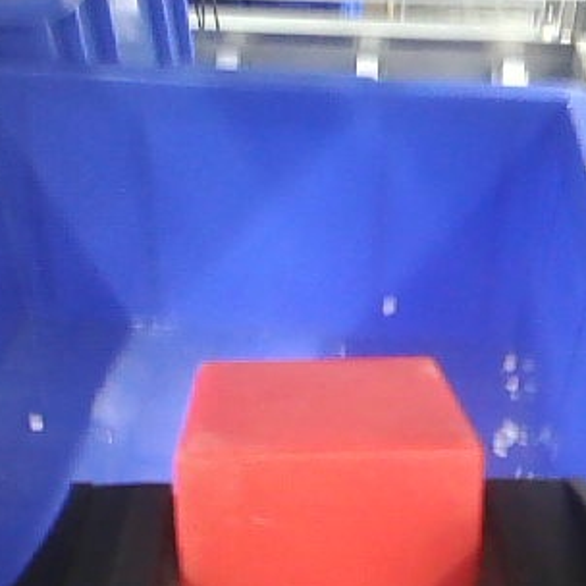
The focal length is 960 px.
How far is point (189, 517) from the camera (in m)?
0.104
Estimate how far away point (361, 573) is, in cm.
10.7
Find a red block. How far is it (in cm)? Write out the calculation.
Position in the image: (332, 475)
Edge pixels: (178, 543), (479, 535)
Size in pixels = √((479 - 178)² + (543 - 535)²) = 301 px
Physical size ≈ 3.3 cm
Depth = focal length · physical size / size in pixels = 960 · 3.3 / 301 = 10.5 cm
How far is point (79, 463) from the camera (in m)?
0.501
